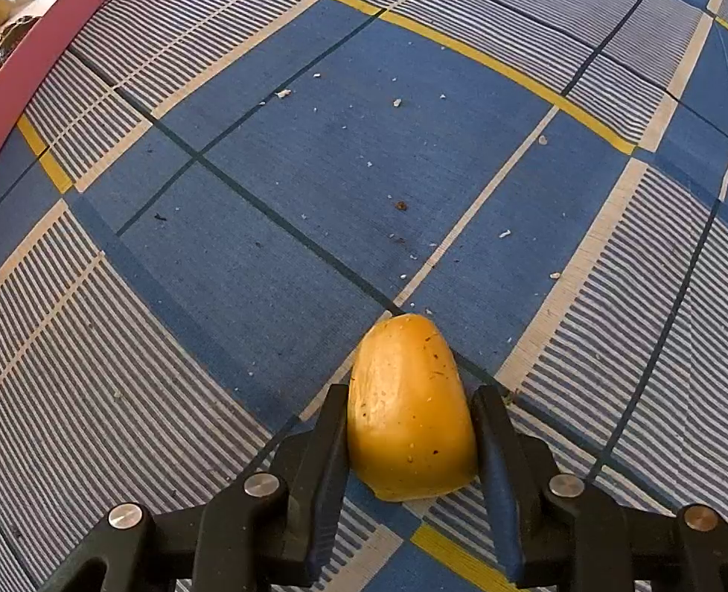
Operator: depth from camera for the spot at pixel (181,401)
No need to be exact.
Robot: That's 13 centimetres.
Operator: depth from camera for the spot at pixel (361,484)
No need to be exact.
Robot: That's 12 centimetres.
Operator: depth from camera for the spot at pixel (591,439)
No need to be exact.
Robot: That's 12 centimetres.
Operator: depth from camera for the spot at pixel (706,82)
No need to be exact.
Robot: That's 16 centimetres.
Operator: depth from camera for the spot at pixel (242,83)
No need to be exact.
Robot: That's 18 centimetres.
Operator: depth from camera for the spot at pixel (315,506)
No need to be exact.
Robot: That's 8 centimetres.
